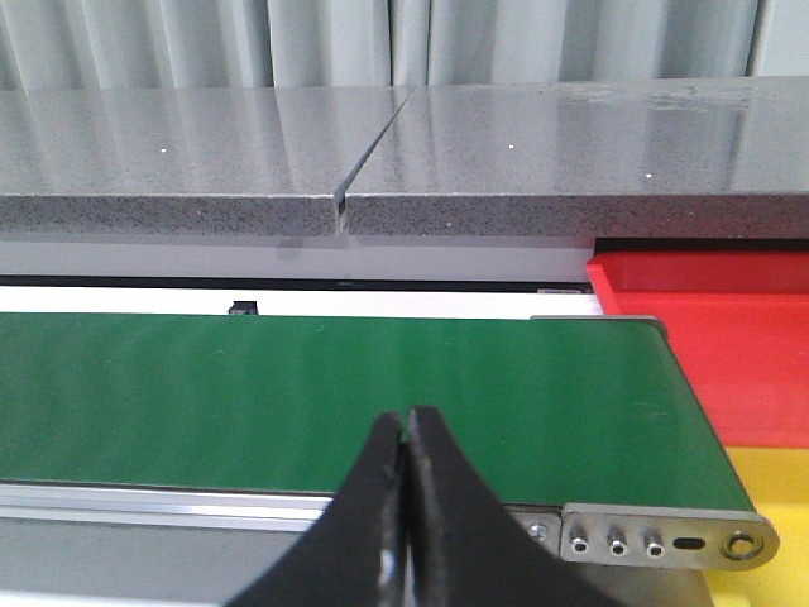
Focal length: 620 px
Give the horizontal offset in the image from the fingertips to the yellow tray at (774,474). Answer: 19.3 cm to the right, roughly.
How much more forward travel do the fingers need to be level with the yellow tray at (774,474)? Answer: The yellow tray at (774,474) is 18.0 cm ahead.
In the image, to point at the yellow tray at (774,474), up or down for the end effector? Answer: It has to go down to point at the yellow tray at (774,474).
